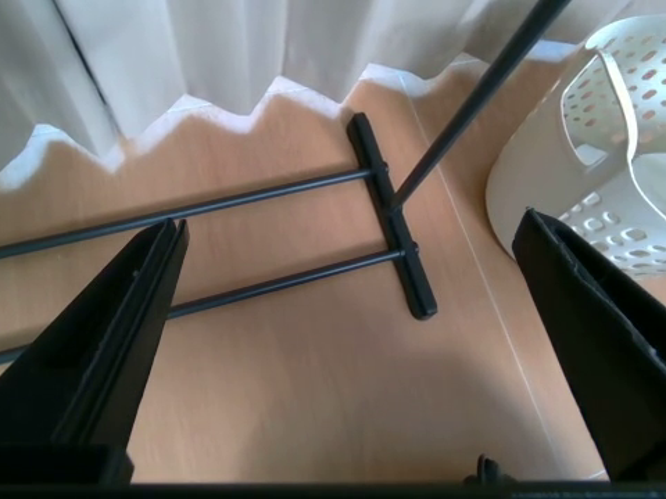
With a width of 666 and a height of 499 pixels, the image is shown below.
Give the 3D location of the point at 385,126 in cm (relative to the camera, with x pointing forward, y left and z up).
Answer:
(92.7, -10.4, 25.0)

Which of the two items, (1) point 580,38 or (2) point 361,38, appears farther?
(1) point 580,38

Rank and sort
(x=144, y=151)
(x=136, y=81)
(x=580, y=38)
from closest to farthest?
(x=136, y=81) < (x=144, y=151) < (x=580, y=38)

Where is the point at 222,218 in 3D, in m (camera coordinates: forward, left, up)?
(0.801, 0.197, 0.056)

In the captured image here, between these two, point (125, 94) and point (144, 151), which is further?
point (144, 151)

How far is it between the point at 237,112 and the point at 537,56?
28.30 inches

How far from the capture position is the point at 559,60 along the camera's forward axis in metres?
1.076

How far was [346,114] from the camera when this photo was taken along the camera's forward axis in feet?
3.015

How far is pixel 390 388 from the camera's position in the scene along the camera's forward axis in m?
0.755

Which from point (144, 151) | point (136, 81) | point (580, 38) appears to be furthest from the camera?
point (580, 38)

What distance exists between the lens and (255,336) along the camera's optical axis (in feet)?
2.444

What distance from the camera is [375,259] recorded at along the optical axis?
803 millimetres

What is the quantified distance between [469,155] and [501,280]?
26.5cm

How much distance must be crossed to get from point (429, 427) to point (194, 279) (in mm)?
459

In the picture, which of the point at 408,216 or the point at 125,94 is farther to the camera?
the point at 408,216

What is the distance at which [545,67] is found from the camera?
1058mm

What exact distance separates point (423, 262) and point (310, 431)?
35.6 centimetres

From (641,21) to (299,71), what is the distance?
545 millimetres

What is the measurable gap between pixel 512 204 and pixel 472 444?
406 mm

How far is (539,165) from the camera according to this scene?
686mm

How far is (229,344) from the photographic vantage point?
73.4cm

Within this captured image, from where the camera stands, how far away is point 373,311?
2.602 ft

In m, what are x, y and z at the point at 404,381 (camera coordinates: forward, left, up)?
(0.762, -0.118, -0.221)
